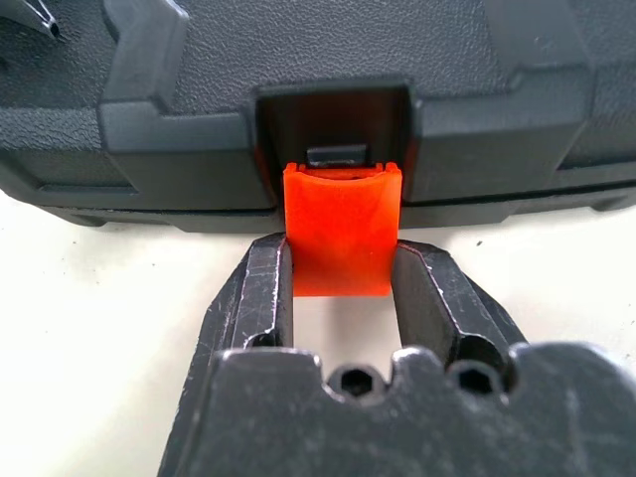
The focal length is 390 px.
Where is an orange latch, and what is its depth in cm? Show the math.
Pixel: (341, 211)
Endpoints: (286, 229), (397, 229)
Apparent size = 397 - 286 = 111 px
Real size: about 2.7 cm
Distance from the camera = focal length * real size / apparent size = 390 * 2.7 / 111 = 9.5 cm
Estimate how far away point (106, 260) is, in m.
0.134
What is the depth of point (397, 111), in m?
0.085
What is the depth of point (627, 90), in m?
0.079
